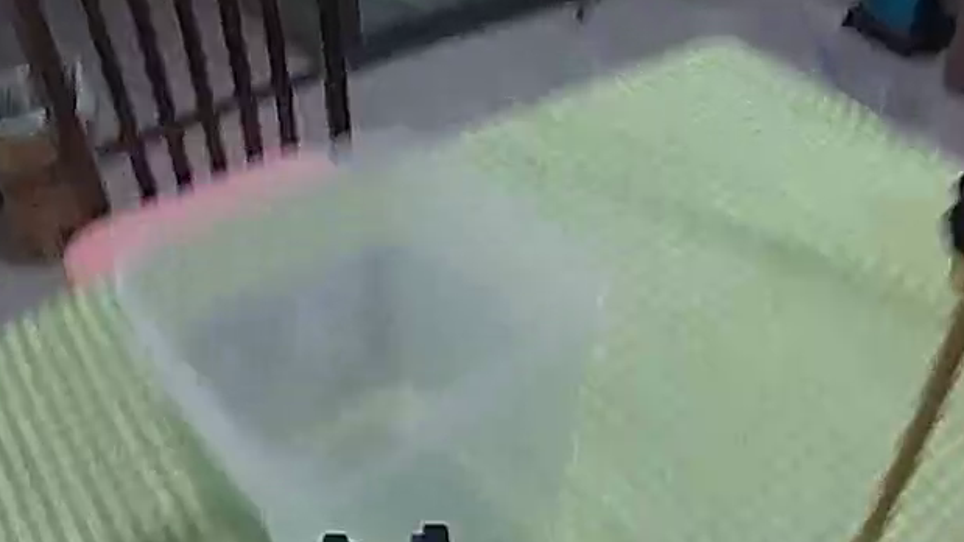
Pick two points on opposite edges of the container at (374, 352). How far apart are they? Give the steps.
True size ≈ 14.4 cm
Edge pixels: (227, 478), (601, 297)
Size in pixels = sqrt((601 - 227)^2 + (478 - 297)^2) = 415 px
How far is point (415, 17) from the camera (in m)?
2.38
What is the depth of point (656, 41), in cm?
238.5
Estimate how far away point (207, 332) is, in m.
0.40
